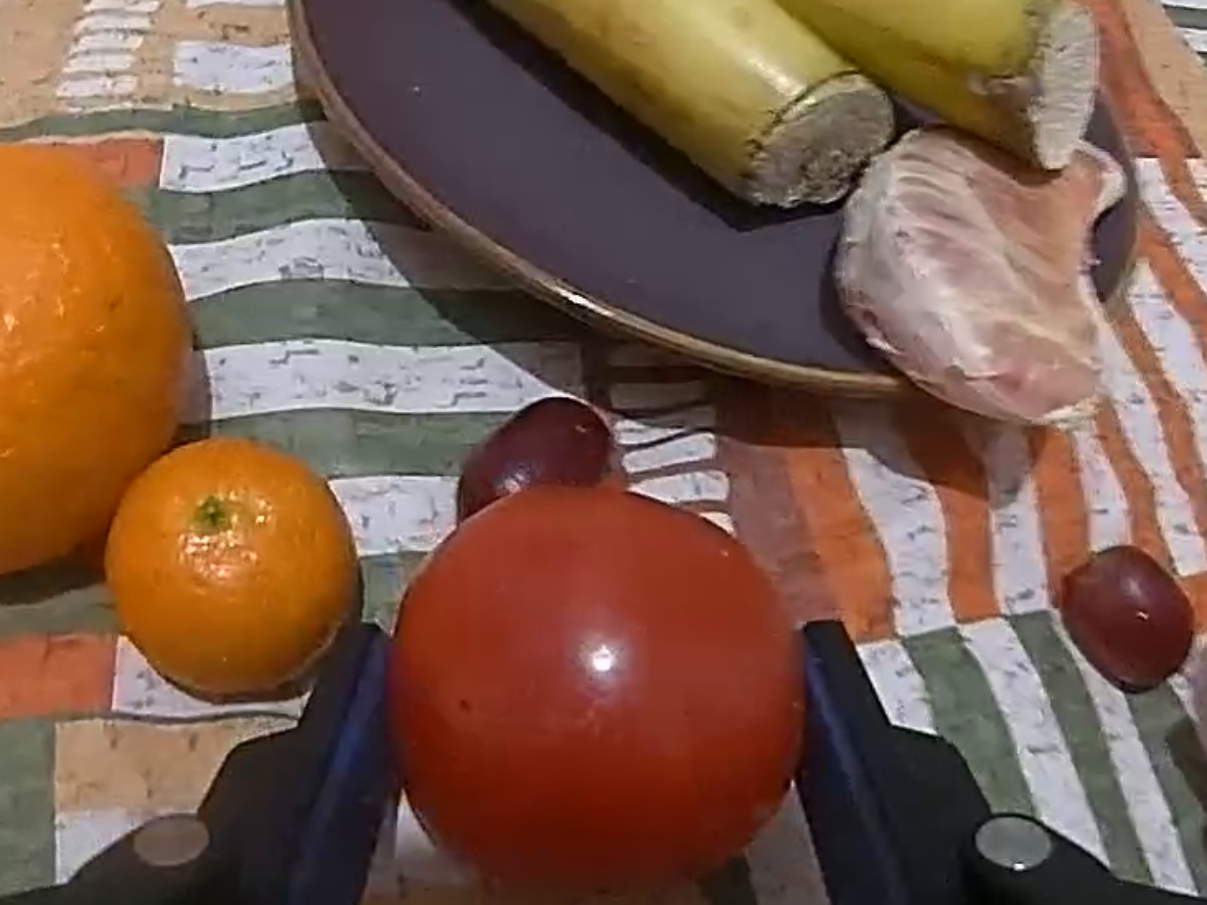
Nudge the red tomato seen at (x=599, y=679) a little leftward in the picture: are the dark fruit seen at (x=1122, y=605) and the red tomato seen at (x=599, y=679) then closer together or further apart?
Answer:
Further apart.
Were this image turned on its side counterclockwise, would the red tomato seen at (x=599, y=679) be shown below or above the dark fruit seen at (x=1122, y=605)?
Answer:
Below.
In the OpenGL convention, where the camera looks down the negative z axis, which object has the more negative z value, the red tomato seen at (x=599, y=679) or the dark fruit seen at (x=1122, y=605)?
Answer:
The dark fruit.
